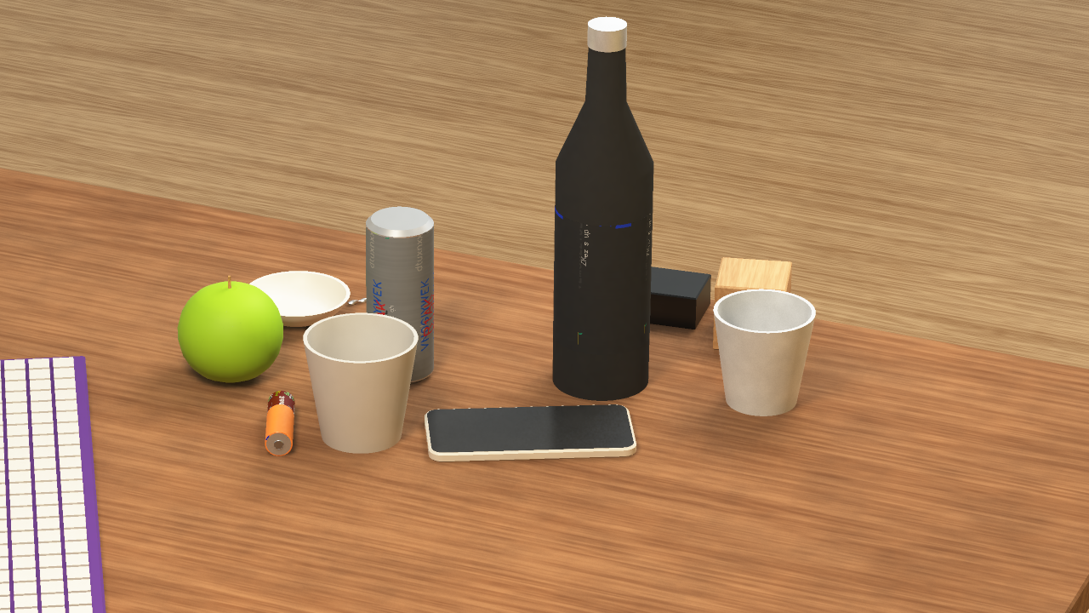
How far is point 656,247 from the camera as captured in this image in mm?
5331

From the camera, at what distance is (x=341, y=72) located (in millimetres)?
5838

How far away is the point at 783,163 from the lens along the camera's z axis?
219.41 inches

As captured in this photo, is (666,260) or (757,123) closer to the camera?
(666,260)

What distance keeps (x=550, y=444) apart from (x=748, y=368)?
0.169 m

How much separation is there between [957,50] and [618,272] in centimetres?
271.9

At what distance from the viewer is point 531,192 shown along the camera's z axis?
17.975 ft

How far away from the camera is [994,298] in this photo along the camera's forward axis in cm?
520.8

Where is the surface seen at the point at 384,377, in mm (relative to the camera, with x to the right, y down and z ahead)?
(-120, 54, 3215)

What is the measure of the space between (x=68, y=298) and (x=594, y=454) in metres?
0.509

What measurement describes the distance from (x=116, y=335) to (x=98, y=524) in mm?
342

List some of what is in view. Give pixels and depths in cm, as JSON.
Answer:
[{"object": "cup", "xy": [361, 379], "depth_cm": 321.0}, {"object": "phone", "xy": [529, 433], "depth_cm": 326.4}]

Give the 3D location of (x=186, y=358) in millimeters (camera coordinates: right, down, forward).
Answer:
(-280, 40, 3337)

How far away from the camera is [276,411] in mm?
3266

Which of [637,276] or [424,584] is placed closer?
[424,584]

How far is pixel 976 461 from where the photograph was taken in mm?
3250

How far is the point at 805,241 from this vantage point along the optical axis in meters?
5.353

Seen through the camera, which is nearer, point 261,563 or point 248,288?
point 261,563
